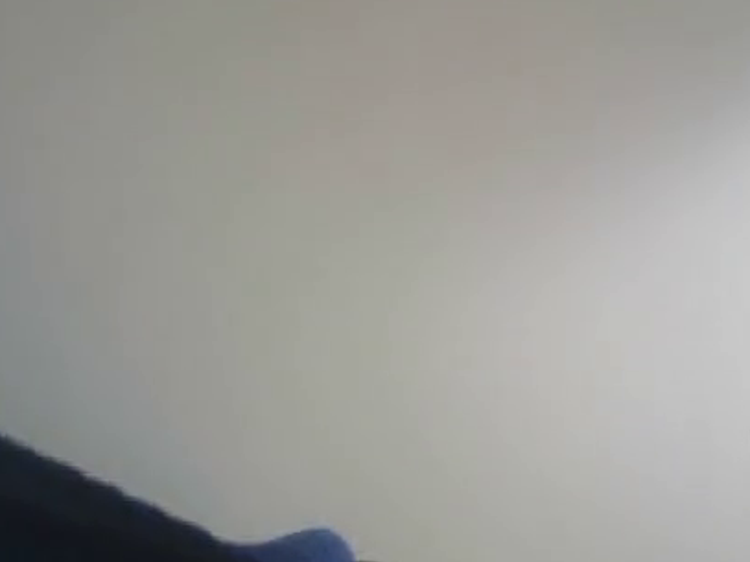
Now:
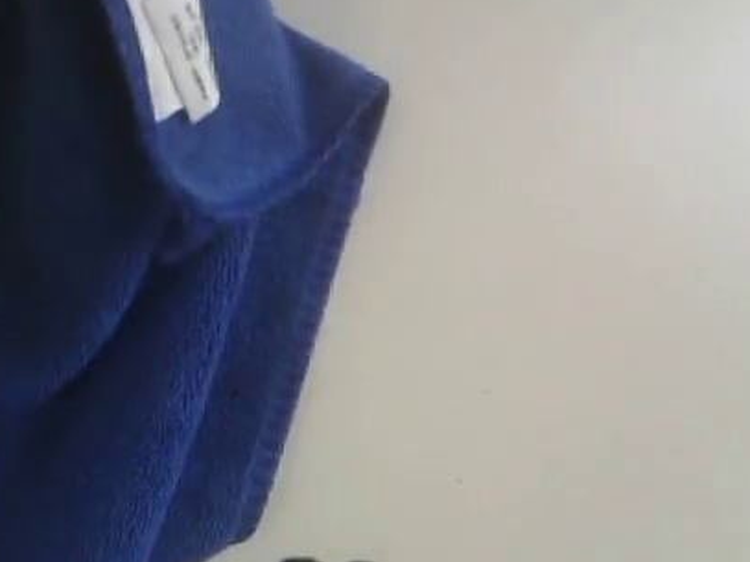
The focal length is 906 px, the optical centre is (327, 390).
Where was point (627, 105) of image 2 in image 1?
[430, 319]
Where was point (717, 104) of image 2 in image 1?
[493, 328]
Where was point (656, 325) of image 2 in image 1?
[443, 480]
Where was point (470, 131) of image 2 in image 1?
[317, 319]
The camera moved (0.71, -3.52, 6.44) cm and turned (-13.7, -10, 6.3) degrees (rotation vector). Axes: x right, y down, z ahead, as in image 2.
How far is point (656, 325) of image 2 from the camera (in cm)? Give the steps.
Match in image 1: (443, 480)
Lens distortion: small
With the camera's turn undone = (443, 480) rotated by (13.7, 10, -6.3) degrees = (608, 238)
Parallax in y = 238 - 325 = -87 px
Pixels from centre = 238 - 390 = -152 px
Depth = (focal length · move down - pixels from centre · move ahead) / parallax = (906 · (-3.52) - (-152) · 6.44) / (-87) = (-3189.12 - (-978.88)) / (-87) = -2210.24 / (-87) = 25.4 cm
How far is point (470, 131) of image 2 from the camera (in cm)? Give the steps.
Match in image 1: (317, 319)
Lens distortion: small
With the camera's turn undone = (317, 319) rotated by (13.7, 10, -6.3) degrees = (460, 82)
Parallax in y = 82 - 131 = -49 px
Pixels from centre = 82 - 390 = -308 px
Depth = (focal length · move down - pixels from centre · move ahead) / parallax = (906 · (-3.52) - (-308) · 6.44) / (-49) = (-3189.12 - (-1983.52)) / (-49) = -1205.6 / (-49) = 24.6 cm
